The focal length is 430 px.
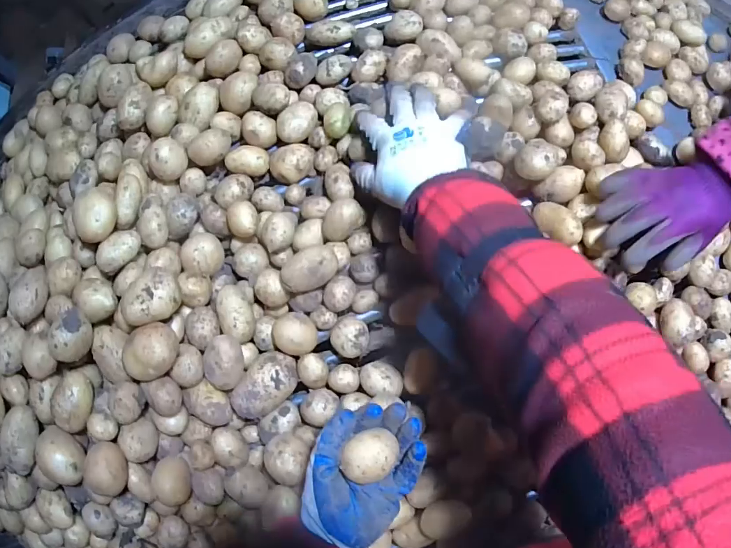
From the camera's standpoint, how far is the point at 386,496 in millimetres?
371

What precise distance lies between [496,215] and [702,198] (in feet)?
0.792

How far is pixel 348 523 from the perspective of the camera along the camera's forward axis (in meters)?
0.337

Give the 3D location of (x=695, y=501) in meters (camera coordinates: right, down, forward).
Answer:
(0.127, 0.090, 0.115)

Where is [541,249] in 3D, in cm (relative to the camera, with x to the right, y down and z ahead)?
(11.1, -1.8, 25.8)

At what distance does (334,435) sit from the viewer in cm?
36.1

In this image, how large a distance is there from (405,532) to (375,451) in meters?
0.165

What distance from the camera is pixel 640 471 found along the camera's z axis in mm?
139

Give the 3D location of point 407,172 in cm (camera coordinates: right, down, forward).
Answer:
(3.6, -9.5, 39.8)

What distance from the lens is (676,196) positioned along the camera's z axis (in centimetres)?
34.3

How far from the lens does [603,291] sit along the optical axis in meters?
0.220

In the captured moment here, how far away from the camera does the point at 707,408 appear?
0.148m

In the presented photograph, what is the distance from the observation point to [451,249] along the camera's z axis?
302mm

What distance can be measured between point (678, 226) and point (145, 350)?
0.542 meters

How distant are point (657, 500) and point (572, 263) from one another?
0.158 m

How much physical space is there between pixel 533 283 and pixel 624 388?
89 millimetres

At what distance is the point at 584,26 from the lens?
0.538 m
